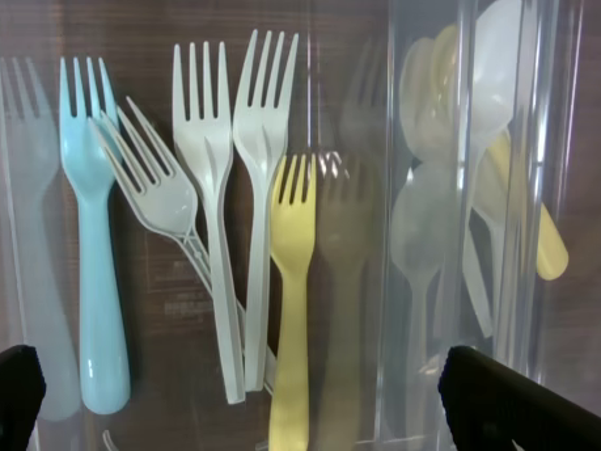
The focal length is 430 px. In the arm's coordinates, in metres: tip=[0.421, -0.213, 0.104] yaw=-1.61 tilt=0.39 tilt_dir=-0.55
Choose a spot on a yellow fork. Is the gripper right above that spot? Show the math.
Yellow fork: pixel (292, 199)
Going straight down, the gripper lands at: (196, 259)
Error right in the image ≈ 0.046 m
Error up in the image ≈ 0.029 m
Image right, in the arm's axes = (cos(yaw), sin(yaw)) = (cos(-1.61), sin(-1.61)) = (-0.039, -0.999)
Image up, in the arm's axes = (-sin(yaw), cos(yaw)) = (0.999, -0.039)
Move = error right · image right + error up · image up = 0.046 · (-0.039, -0.999) + 0.029 · (0.999, -0.039) = (0.027, -0.047) m
Target = tip + move = (0.421, -0.213) + (0.027, -0.047) = (0.448, -0.260) m
Length of the move = √(0.027² + (-0.047)²) = 0.054 m
Lined up (within 0.02 m)? 0.054 ≥ 0.02, so no
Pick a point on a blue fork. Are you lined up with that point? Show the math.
Blue fork: pixel (104, 357)
Going straight down, the gripper lands at: (196, 259)
Error right in the image ≈ -0.043 m
Error up in the image ≈ -0.042 m
Image right, in the arm's axes = (cos(yaw), sin(yaw)) = (cos(-1.61), sin(-1.61)) = (-0.039, -0.999)
Image up, in the arm's axes = (-sin(yaw), cos(yaw)) = (0.999, -0.039)
Move = error right · image right + error up · image up = -0.043 · (-0.039, -0.999) + (-0.042) · (0.999, -0.039) = (-0.040, 0.045) m
Target = tip + move = (0.421, -0.213) + (-0.040, 0.045) = (0.381, -0.168) m
Length of the move = √((-0.040)² + 0.045²) = 0.060 m
Lined up (within 0.02 m)? 0.060 ≥ 0.02, so no
